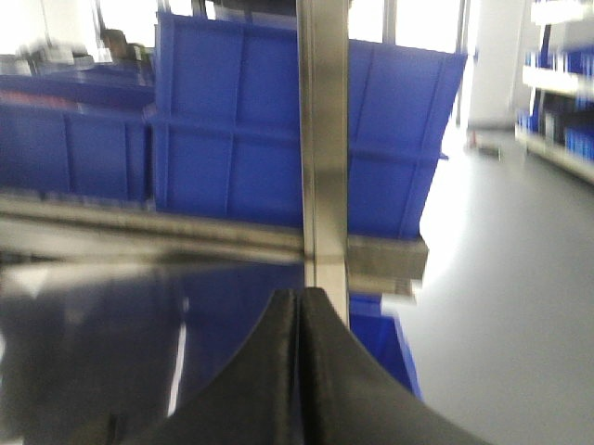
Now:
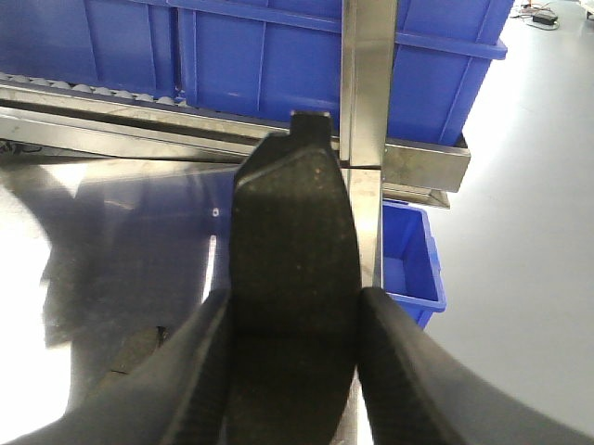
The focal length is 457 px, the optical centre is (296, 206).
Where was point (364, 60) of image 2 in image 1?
[321, 162]
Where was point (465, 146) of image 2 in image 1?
[423, 242]
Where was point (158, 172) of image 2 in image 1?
[122, 273]
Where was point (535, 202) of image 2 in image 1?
[504, 315]
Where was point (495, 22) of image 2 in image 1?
[434, 132]
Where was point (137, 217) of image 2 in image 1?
[98, 315]
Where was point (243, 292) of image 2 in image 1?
moved
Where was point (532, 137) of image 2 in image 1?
[492, 254]
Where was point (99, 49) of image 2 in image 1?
[75, 162]
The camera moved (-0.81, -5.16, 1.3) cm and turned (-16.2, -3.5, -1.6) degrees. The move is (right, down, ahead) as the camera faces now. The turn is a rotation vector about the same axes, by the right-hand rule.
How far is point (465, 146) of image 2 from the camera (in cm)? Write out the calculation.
In image 1: (423, 242)
Lens distortion: small
With the camera's turn undone = (423, 242) rotated by (16.2, 3.5, 1.6) degrees = (457, 115)
Shift in y = 115 - 146 = -31 px
Pixels from centre = 115 - 206 = -91 px
Depth = (focal length × move down - pixels from centre × move ahead) / shift = (457 × (-5.16) - (-91) × 1.3) / (-31) = (-2358.12 - (-118.3)) / (-31) = -2239.82 / (-31) = 72.3 cm
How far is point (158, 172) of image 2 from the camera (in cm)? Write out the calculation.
In image 1: (122, 273)
Lens distortion: small
With the camera's turn undone = (122, 273) rotated by (16.2, 3.5, 1.6) degrees = (153, 138)
Shift in y = 138 - 172 = -34 px
Pixels from centre = 138 - 206 = -68 px
Depth = (focal length × move down - pixels from centre × move ahead) / shift = (457 × (-5.16) - (-68) × 1.3) / (-34) = (-2358.12 - (-88.4)) / (-34) = -2269.72 / (-34) = 66.8 cm
